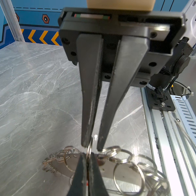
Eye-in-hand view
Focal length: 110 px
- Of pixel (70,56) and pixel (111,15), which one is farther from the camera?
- pixel (70,56)
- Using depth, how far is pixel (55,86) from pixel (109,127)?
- about 33.1 centimeters
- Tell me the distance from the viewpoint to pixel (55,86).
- about 36.8 centimeters
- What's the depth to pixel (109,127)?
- about 8.0 centimeters
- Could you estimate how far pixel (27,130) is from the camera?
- about 25.6 centimeters
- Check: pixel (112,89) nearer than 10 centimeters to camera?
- yes
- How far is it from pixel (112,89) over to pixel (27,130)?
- about 26.6 centimeters
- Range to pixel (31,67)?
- about 43.8 centimeters
